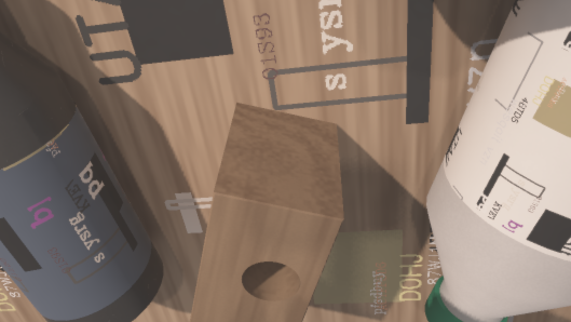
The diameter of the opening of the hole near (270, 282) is 0.021 meters.
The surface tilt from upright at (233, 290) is 90 deg.
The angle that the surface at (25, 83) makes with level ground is 79 deg.
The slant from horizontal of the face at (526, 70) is 69 deg.
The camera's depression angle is 54 deg.
